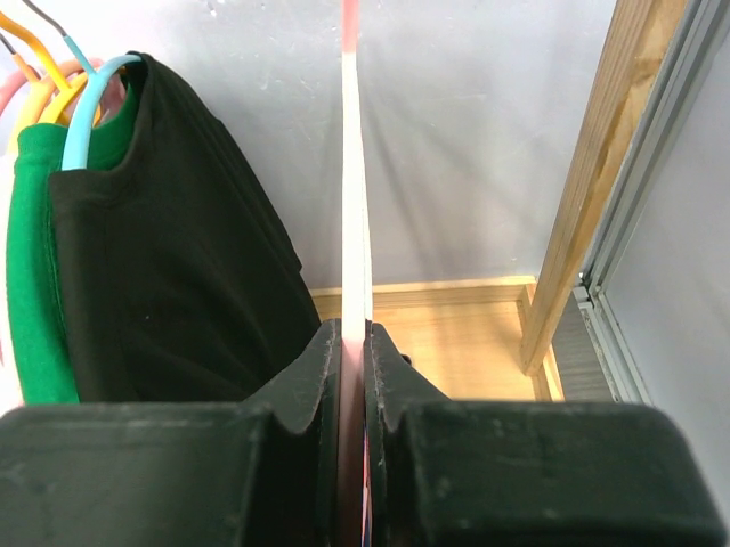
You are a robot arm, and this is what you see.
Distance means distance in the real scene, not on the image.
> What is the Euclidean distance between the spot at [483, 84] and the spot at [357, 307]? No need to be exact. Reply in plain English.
Straight-line distance, the spot at [483, 84] to the spot at [357, 307]: 430 millimetres.
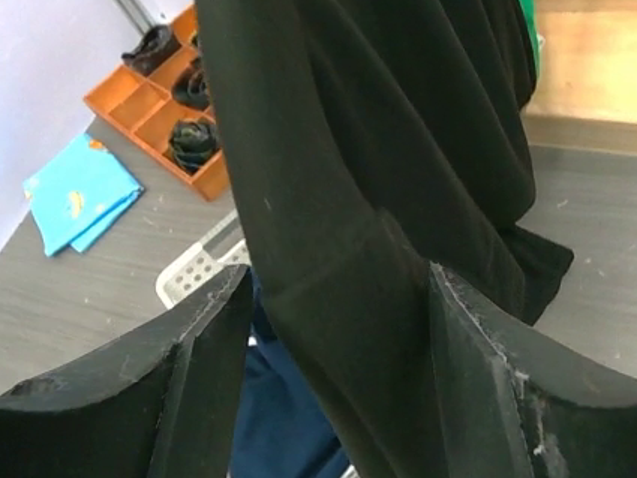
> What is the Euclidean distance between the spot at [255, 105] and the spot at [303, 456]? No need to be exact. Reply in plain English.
Straight-line distance, the spot at [255, 105] to the spot at [303, 456]: 402 millimetres.
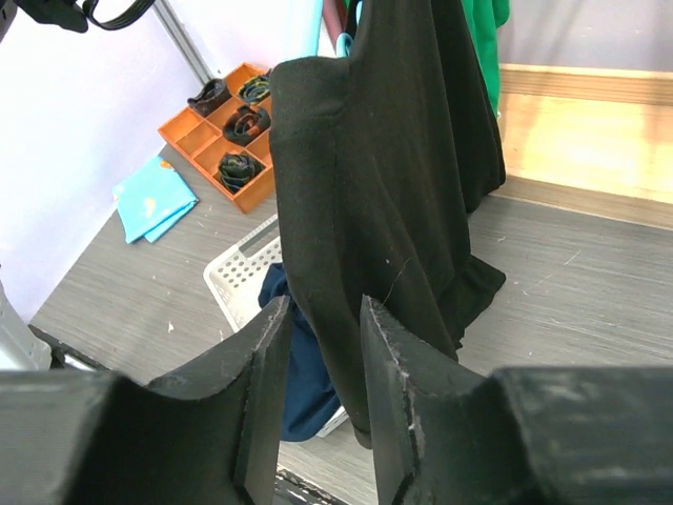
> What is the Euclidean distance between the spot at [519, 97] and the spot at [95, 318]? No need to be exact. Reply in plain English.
Straight-line distance, the spot at [519, 97] to the spot at [95, 318]: 848 millimetres.
